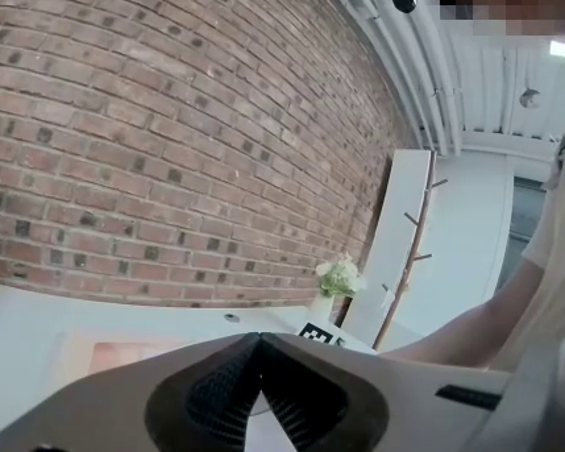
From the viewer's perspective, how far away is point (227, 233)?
66.8 cm

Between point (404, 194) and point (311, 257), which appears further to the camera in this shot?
point (404, 194)

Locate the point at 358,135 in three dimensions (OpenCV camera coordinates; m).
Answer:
(0.470, -0.553, 1.136)

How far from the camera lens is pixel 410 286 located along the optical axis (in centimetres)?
193.6

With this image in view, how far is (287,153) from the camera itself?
78.6 cm

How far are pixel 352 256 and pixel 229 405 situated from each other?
1390mm

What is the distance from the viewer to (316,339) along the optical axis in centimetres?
28.7

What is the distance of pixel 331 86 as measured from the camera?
0.90 metres

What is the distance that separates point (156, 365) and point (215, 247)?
61.2cm

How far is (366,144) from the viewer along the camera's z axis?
1224 mm

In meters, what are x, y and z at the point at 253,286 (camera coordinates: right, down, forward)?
(-0.119, 0.253, 0.797)

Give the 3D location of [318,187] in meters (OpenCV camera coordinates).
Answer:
(0.173, -0.185, 0.956)

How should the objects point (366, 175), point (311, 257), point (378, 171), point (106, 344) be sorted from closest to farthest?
point (106, 344) < point (311, 257) < point (366, 175) < point (378, 171)

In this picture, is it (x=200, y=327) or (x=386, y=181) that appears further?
(x=386, y=181)

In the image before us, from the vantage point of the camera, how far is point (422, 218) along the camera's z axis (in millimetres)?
941

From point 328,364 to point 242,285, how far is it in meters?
0.73

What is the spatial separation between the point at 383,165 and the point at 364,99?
0.53 meters

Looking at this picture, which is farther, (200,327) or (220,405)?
(200,327)

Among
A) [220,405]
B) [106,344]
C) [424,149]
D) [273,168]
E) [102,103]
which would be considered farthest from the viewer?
[424,149]

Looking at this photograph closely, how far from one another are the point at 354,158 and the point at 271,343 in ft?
4.04

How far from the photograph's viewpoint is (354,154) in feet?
3.73

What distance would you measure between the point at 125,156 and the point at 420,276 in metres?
2.53

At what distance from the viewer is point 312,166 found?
0.90 meters
